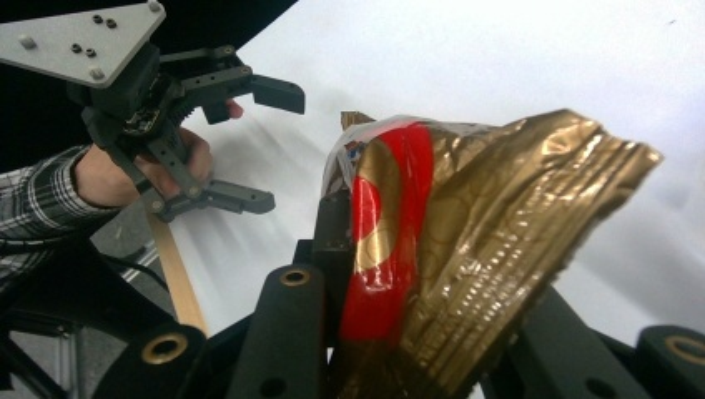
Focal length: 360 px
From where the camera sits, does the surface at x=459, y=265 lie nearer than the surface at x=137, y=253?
yes

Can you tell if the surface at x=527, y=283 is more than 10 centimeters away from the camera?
no

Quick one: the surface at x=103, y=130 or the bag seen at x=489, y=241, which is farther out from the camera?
the surface at x=103, y=130

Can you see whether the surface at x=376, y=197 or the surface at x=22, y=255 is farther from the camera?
That's the surface at x=22, y=255.

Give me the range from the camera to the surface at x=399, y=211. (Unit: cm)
I'd say 7 centimeters.

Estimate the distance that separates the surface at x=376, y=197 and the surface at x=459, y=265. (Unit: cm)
2 centimeters or so.

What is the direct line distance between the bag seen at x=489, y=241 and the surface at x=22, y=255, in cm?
It's about 37 centimeters.

